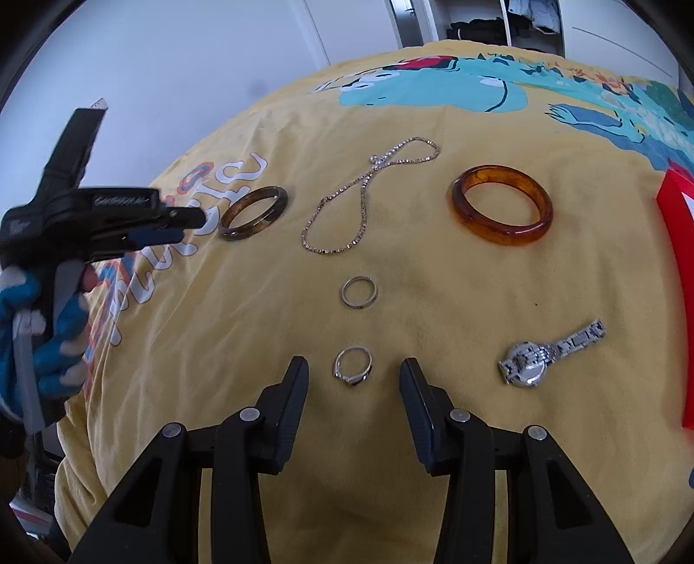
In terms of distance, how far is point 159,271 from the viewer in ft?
0.73

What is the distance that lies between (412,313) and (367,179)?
12.9cm

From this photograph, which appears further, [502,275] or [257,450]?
[502,275]

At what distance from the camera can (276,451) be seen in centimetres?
6.4

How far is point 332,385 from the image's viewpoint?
4.97 inches

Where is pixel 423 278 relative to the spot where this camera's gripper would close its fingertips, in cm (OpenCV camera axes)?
(3.8, -4.6, 1.7)

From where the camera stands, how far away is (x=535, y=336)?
109 millimetres

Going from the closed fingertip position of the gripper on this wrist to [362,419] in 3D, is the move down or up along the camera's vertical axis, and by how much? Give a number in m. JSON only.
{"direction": "down", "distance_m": 0.020}

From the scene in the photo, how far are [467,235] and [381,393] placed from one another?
10.7cm

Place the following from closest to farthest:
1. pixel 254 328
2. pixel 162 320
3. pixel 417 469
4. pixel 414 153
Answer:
pixel 417 469, pixel 254 328, pixel 162 320, pixel 414 153

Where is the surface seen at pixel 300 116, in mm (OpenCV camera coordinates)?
(-87, -298, 367)

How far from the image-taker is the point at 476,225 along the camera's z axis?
0.15m

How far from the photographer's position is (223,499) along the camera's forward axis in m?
0.04

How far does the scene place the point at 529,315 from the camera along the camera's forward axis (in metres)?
0.12

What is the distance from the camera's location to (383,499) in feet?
0.30

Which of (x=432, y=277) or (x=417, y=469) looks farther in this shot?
(x=432, y=277)

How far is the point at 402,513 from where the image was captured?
0.276 ft

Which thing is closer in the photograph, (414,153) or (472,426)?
(472,426)

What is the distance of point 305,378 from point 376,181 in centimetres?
16.5

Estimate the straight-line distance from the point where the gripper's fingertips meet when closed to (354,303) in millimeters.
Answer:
38

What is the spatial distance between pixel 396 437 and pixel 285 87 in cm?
99.9

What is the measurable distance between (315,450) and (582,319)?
0.15 meters

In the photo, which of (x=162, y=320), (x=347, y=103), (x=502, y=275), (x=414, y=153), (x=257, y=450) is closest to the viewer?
(x=257, y=450)

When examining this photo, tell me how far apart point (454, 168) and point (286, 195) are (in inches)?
6.03

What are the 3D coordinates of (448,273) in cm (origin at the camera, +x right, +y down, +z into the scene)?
(5.4, -1.3, 14.3)

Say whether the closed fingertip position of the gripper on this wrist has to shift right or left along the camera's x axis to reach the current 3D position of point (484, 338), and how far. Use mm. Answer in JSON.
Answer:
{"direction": "right", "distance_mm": 63}

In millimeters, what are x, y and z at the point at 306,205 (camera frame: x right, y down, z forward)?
(-40, -77, 216)
